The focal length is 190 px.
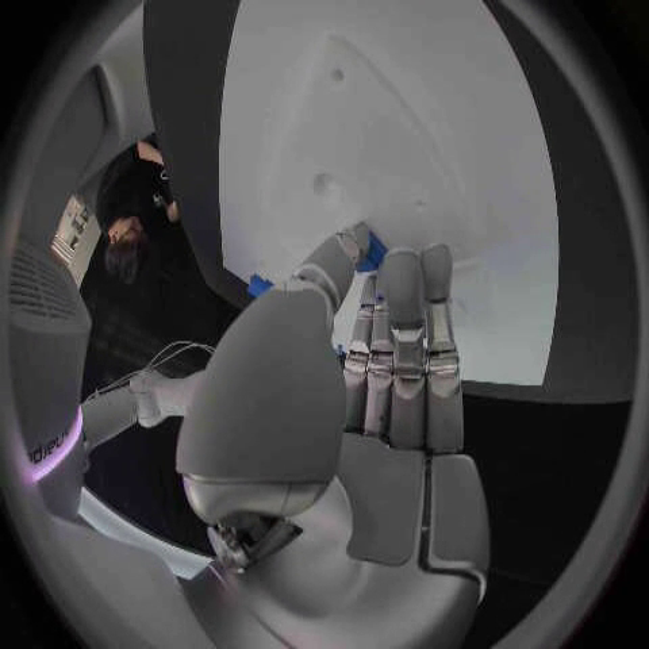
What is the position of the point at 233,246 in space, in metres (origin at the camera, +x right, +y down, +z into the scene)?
(-0.133, -0.089, 0.229)

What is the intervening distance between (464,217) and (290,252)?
151mm

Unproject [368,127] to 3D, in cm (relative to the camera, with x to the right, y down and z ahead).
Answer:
(1.8, -7.1, 6.3)

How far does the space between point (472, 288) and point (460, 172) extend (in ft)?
0.22

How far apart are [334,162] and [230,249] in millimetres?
215

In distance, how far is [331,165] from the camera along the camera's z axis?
3.36 inches

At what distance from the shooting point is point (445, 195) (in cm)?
6.9

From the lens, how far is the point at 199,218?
8.76 inches

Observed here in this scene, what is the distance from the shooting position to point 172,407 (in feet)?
1.36

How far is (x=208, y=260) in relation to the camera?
365 mm

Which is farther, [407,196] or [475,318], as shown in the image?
[475,318]

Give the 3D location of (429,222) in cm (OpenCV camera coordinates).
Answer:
(5.4, -4.5, 8.4)

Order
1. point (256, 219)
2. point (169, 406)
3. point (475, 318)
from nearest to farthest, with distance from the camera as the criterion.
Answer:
point (475, 318) < point (256, 219) < point (169, 406)

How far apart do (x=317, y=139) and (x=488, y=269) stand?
0.12 meters

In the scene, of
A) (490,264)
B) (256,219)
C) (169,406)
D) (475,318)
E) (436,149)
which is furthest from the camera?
(169,406)

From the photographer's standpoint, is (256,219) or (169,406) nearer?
(256,219)

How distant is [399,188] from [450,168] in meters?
0.03

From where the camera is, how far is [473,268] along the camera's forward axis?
3.71 inches

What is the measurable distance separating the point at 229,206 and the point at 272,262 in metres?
0.07

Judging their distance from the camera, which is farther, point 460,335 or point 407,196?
point 460,335

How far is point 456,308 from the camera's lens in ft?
0.41

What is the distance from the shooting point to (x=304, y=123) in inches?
2.80

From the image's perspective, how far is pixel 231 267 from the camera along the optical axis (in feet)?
0.95
